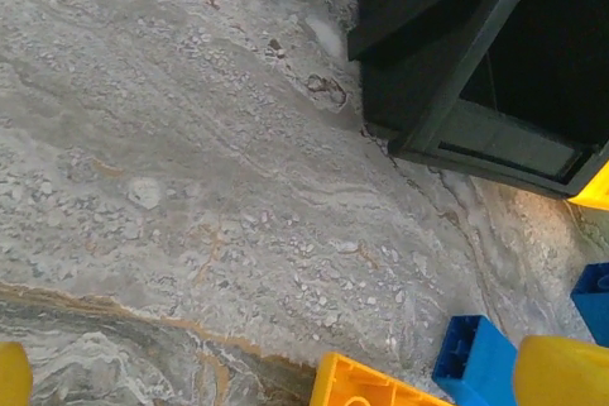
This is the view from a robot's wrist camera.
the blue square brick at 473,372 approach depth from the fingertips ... 0.08 metres
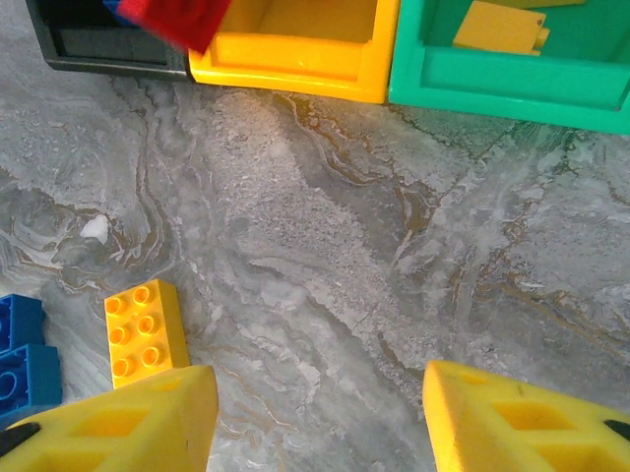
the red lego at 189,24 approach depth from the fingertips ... 0.11 metres
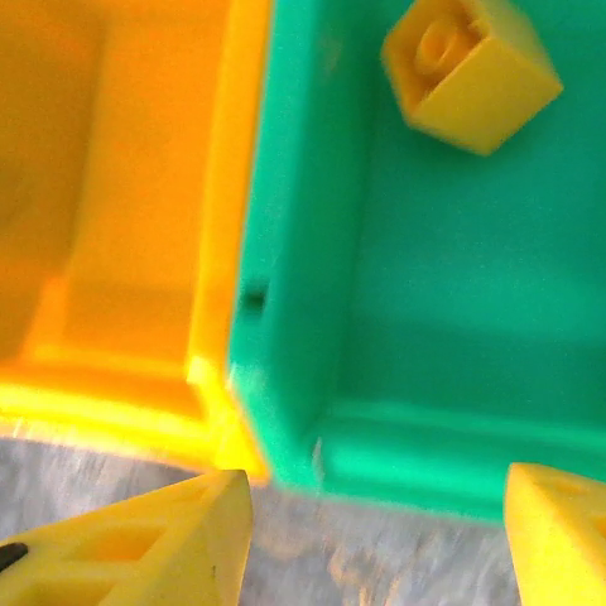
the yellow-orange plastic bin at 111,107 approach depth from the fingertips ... 0.15 metres
